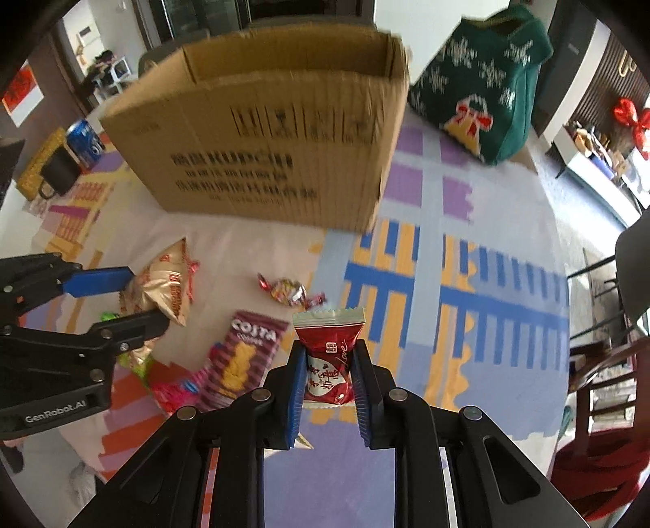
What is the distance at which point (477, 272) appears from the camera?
0.695 feet

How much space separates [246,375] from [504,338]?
0.23 meters

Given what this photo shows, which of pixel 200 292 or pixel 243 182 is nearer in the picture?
pixel 243 182

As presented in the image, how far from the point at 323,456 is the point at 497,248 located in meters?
0.26

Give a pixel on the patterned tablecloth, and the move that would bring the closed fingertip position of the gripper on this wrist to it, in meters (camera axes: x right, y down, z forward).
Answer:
[467, 252], offset (0.136, -0.064, 0.090)

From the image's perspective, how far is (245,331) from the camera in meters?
0.18

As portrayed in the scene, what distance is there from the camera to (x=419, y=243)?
0.22m

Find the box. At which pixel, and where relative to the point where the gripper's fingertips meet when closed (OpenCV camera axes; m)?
[264, 134], offset (-0.039, -0.122, -0.003)

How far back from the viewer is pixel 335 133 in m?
0.12

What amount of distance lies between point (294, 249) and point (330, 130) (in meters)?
0.12

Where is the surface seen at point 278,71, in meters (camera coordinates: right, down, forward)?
(-0.053, -0.217, 0.190)

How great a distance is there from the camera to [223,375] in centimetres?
15.8

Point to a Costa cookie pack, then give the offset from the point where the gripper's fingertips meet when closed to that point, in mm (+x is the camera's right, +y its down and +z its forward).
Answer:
[244,358], offset (-62, 20, 39)

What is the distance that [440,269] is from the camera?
0.699ft

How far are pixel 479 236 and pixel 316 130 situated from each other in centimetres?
19.9

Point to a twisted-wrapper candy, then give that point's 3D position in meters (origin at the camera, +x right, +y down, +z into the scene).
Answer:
(289, 291), at (-0.030, 0.009, 0.190)

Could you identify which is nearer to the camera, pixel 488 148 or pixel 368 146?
pixel 368 146

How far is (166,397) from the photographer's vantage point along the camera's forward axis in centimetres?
14.7

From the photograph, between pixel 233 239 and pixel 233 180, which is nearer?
pixel 233 180

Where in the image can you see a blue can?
(85, 142)

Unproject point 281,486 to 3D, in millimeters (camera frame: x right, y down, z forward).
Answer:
(-38, 165, 147)

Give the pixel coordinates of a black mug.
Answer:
(59, 173)

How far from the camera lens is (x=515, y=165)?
0.893ft
